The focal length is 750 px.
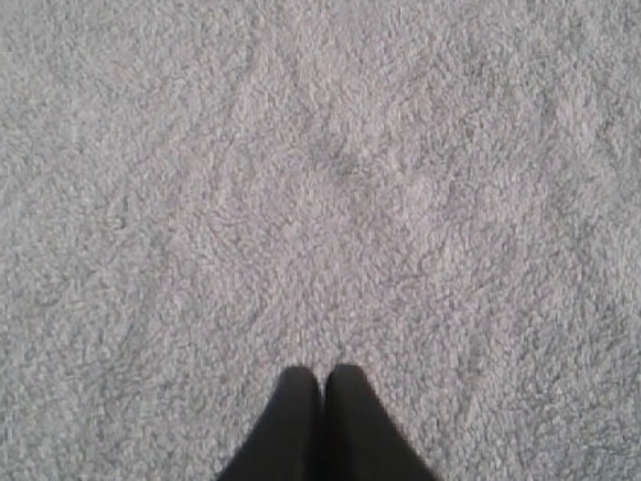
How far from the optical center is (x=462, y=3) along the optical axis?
0.284m

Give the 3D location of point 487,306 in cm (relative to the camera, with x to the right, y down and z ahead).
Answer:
(5.4, 2.1, 24.0)

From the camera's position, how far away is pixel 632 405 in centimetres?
22.7

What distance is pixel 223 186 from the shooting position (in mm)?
259

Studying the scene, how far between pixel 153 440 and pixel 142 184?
0.283 feet

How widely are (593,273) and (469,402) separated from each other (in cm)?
5.9

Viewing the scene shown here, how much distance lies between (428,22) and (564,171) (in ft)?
0.252

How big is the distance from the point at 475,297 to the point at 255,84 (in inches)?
4.36

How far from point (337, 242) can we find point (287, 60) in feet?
0.248

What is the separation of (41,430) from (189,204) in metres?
0.084

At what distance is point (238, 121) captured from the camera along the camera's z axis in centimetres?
26.9

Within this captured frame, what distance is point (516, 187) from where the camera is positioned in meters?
0.256

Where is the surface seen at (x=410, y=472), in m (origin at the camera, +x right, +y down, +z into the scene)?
(0.010, 0.026, 0.086)

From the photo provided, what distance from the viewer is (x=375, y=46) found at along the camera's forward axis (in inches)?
10.97

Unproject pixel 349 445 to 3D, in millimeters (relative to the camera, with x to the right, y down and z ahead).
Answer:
(3, 25, 91)

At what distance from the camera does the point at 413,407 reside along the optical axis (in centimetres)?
22.9

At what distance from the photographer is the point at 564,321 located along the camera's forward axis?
237 millimetres

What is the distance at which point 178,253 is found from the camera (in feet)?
0.821
